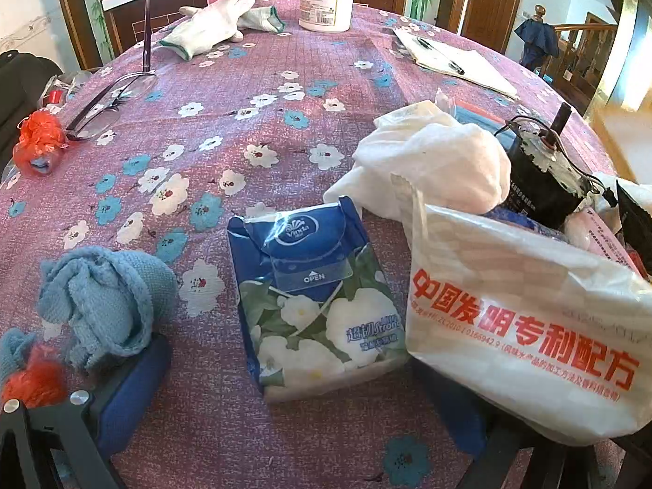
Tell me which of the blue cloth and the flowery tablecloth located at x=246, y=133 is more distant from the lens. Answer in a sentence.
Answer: The flowery tablecloth is the farther one.
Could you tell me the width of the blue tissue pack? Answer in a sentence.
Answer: I'd estimate 5.4 cm.
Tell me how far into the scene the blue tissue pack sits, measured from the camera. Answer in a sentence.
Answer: I'd estimate 9.8 cm.
